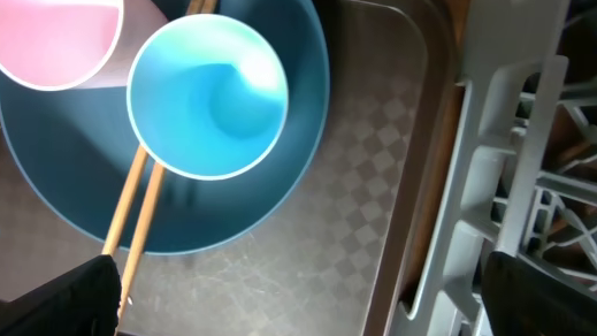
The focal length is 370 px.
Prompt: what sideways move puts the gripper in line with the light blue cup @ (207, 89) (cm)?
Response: left: 5.8 centimetres

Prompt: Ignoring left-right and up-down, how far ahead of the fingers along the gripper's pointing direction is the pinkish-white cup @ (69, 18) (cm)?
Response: 16.4 centimetres

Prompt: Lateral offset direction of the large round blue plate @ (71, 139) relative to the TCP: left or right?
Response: left

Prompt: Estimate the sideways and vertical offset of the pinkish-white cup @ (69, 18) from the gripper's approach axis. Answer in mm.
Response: left: 136 millimetres, up: 50 millimetres

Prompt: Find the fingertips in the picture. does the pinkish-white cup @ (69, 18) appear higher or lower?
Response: higher

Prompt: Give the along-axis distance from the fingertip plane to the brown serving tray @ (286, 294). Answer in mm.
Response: 128 millimetres

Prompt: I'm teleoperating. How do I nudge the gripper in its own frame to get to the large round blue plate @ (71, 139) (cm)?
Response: left: 15.4 centimetres, down: 3.0 centimetres, forward: 16.4 centimetres

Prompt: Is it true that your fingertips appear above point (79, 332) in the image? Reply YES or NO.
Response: YES

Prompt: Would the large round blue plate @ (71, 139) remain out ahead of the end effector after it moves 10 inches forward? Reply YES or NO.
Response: NO

